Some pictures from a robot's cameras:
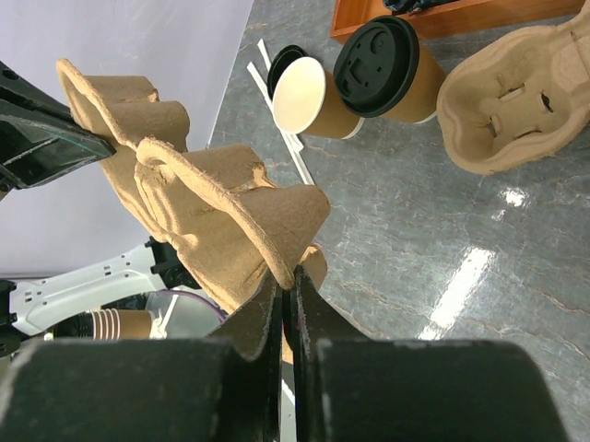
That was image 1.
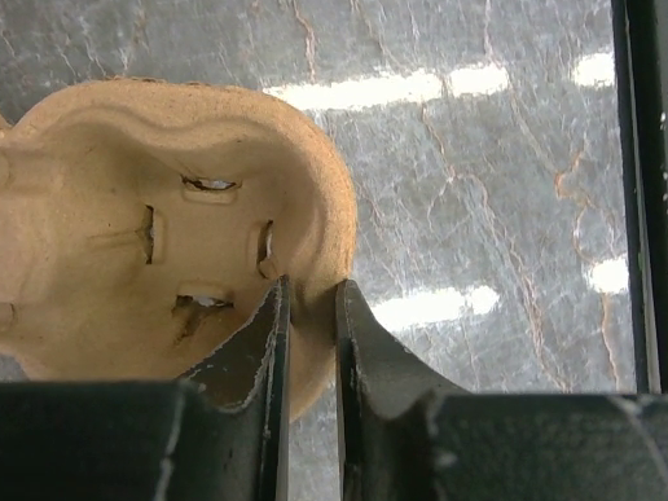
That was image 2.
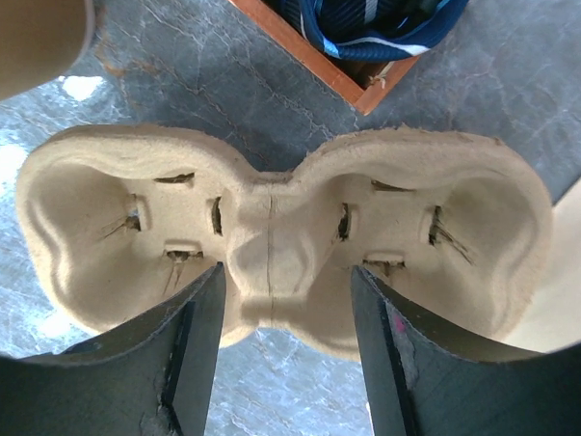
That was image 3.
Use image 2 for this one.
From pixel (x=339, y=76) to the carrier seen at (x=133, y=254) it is 13.0 cm.
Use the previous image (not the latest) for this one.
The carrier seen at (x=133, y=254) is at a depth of 18.1 cm.
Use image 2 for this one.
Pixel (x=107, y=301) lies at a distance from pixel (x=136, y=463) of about 15.7 cm.
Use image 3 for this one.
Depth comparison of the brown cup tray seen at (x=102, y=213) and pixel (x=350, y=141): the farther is the brown cup tray seen at (x=102, y=213).
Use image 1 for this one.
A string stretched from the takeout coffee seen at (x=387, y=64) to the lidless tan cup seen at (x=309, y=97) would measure 11.5 cm.
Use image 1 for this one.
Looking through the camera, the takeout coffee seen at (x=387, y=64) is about 30.8 cm away.
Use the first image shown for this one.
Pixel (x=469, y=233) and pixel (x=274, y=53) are 44.2 cm apart.
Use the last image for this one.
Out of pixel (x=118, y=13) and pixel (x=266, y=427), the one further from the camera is pixel (x=266, y=427).
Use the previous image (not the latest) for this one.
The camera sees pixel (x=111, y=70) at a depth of 22.3 cm.
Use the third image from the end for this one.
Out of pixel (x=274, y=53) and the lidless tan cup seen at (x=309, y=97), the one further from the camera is pixel (x=274, y=53).
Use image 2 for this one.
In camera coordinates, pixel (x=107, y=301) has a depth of 17.4 cm.
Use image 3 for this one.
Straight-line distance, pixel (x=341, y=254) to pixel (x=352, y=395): 13.2 cm.
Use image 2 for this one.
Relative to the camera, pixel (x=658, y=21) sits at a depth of 27.4 cm.
